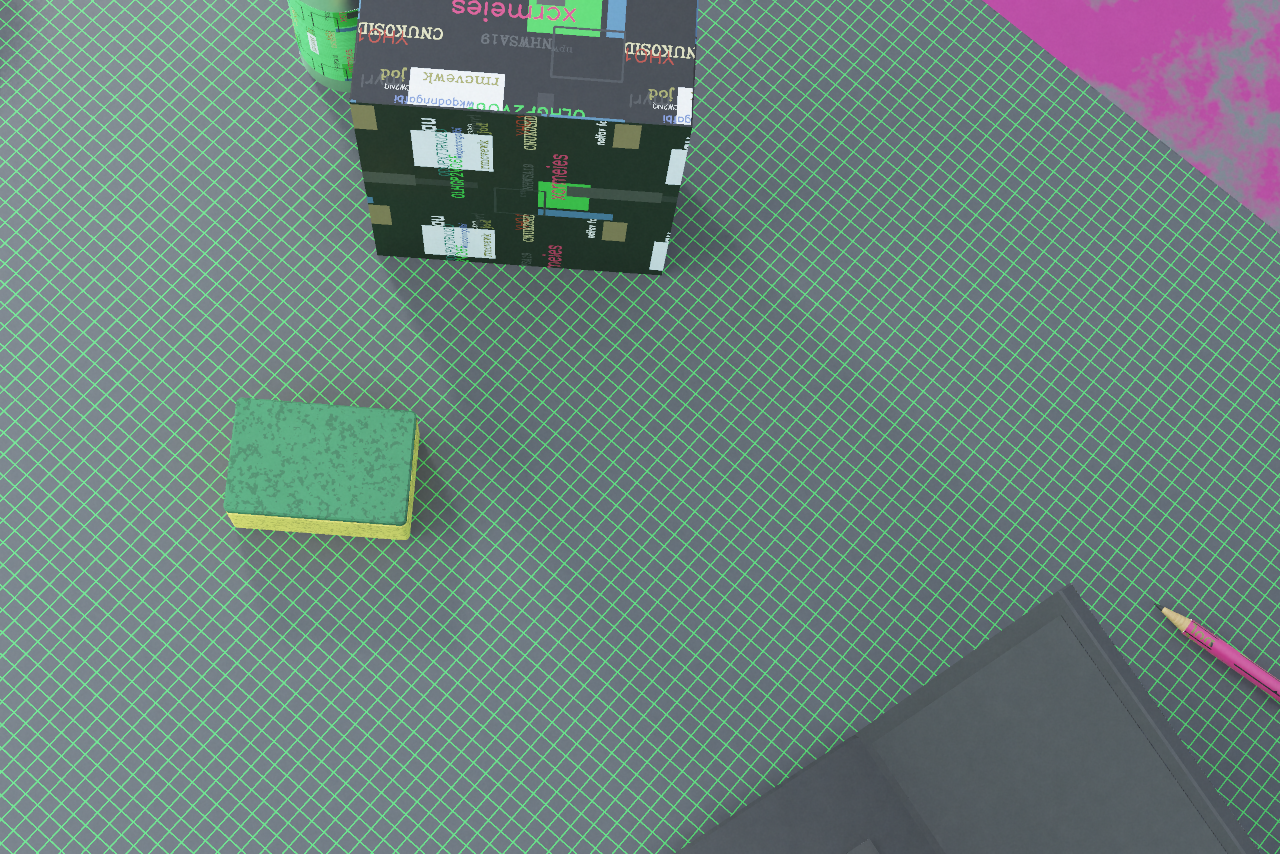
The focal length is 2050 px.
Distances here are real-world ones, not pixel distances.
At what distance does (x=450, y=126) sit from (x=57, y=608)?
337mm

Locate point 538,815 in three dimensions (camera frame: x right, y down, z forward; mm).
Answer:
(-52, 200, 1055)

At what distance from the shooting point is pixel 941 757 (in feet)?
3.30

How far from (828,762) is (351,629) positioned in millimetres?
258

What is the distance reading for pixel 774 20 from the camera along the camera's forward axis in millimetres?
1184

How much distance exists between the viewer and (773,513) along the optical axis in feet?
3.63

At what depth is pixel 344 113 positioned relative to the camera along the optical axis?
3.781 feet

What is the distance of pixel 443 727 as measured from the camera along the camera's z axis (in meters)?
1.06

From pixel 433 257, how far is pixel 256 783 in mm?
299

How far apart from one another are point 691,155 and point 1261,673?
0.42 metres

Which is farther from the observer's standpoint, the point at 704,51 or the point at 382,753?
the point at 704,51

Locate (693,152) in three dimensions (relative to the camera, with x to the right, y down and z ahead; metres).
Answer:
(0.030, -0.155, 1.159)

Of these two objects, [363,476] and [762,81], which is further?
[762,81]

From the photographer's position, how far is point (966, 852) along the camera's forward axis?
102.5 cm

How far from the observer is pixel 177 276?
112.1 centimetres

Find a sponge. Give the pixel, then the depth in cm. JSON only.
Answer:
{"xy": [322, 468], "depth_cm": 105.5}

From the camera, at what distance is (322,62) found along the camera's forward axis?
44.29 inches
